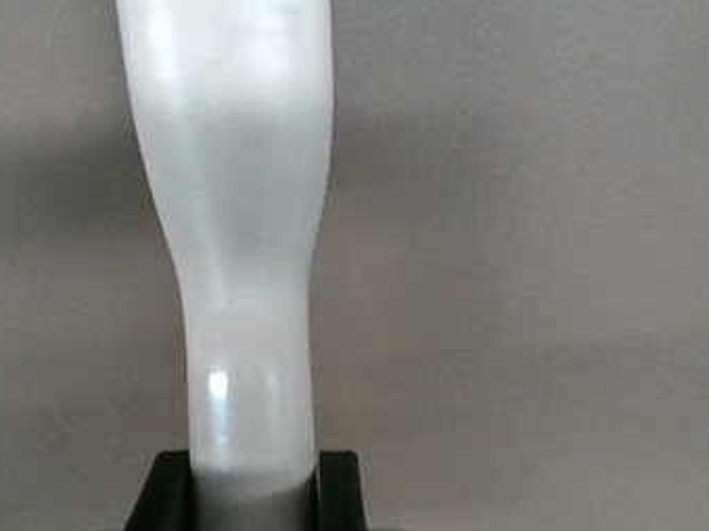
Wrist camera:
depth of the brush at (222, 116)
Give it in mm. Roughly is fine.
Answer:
131 millimetres
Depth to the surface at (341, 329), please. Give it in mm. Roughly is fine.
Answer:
205 millimetres
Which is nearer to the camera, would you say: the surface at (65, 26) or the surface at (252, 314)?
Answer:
the surface at (252, 314)
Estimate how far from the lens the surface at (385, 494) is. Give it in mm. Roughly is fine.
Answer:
220 millimetres
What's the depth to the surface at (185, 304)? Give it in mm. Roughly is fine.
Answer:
148 millimetres
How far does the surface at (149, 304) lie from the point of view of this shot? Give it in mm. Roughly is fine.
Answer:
202 millimetres
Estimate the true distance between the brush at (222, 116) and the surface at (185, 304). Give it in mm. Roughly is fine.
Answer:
37 millimetres
